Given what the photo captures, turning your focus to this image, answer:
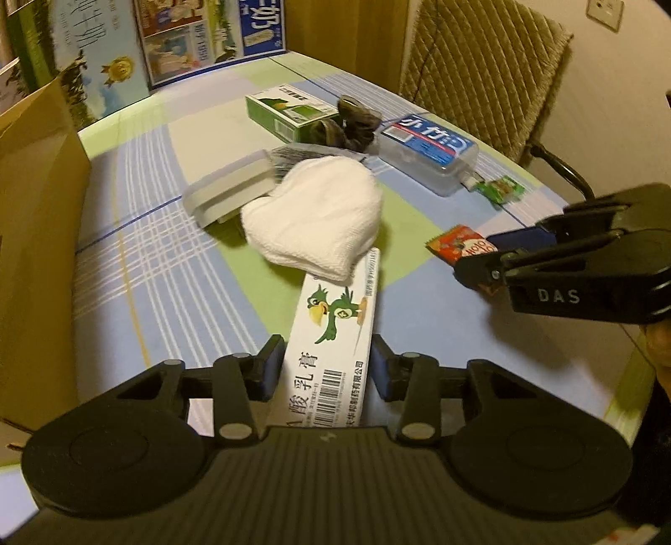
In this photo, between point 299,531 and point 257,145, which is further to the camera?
point 257,145

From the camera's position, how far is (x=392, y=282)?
201 mm

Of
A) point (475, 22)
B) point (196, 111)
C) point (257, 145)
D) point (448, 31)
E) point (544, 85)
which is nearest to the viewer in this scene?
point (257, 145)

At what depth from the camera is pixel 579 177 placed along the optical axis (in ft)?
1.102

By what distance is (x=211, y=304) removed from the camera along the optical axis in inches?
7.44

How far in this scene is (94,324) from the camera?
0.175 m

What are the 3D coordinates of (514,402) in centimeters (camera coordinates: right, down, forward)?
(4.7, 3.4, 6.3)

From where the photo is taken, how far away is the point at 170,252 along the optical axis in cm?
21.6

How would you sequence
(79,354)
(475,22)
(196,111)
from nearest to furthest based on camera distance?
(79,354), (196,111), (475,22)

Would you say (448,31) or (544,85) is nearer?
(544,85)

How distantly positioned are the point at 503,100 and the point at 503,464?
2.592 feet

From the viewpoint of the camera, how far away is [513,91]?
0.548 m

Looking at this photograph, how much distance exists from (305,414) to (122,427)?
8.4 cm

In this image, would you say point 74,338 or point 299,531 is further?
point 74,338

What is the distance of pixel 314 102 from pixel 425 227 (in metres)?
0.183

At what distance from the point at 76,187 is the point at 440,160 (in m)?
0.354

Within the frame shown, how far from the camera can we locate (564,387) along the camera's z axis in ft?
0.481

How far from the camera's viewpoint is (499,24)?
1.580 ft

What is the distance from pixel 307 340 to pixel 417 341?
7.0 centimetres

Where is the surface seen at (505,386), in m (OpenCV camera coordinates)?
(0.052, 0.035, 0.076)

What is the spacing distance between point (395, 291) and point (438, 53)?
787 millimetres

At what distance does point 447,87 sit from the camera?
696mm

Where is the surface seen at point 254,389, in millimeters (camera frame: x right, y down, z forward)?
(-25, 42, 100)
